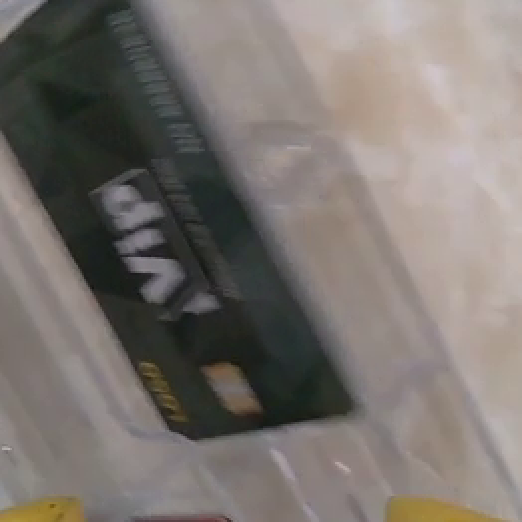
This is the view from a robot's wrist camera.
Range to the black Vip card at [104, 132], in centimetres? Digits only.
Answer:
14.6
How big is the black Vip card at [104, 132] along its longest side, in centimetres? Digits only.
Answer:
9.0
